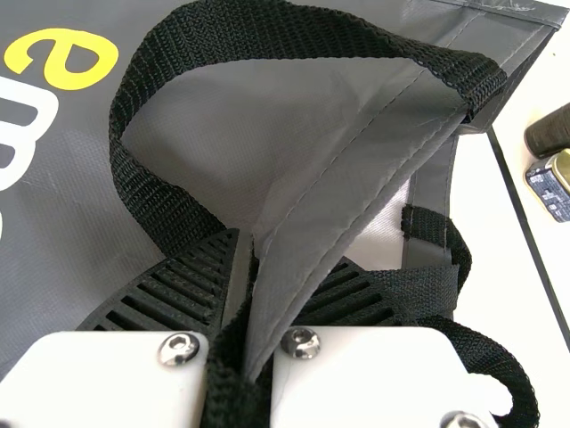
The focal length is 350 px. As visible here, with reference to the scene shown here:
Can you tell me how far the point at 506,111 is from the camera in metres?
0.511

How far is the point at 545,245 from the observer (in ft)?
1.489

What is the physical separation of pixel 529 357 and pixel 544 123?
32.2 centimetres

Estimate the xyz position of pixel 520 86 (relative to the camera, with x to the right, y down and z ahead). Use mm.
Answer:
(369, -190, 539)

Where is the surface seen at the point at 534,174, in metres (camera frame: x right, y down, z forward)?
(0.344, -0.047, 0.473)

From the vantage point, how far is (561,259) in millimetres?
454

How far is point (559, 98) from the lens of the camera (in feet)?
1.823

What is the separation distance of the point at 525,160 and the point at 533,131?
0.161 feet

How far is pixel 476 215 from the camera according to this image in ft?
1.435

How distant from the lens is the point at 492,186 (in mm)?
459

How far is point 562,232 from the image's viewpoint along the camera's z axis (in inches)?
18.44

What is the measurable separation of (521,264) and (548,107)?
10.92 inches

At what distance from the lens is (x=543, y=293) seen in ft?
1.407

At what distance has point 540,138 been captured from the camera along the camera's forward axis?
1.620 ft

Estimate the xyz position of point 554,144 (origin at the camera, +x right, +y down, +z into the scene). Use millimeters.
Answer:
(375, -90, 478)
